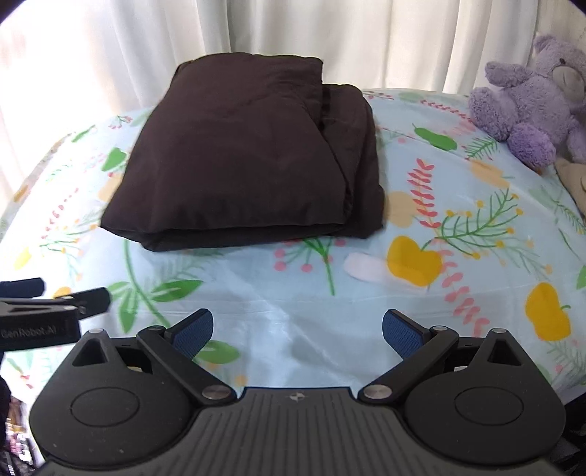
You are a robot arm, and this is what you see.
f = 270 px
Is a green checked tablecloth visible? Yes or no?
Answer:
no
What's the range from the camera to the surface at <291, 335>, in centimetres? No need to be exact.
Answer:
23
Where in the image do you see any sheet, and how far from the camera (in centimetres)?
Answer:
<421, 234>, 28 cm
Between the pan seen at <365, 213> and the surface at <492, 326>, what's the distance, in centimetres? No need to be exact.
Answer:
not in this picture
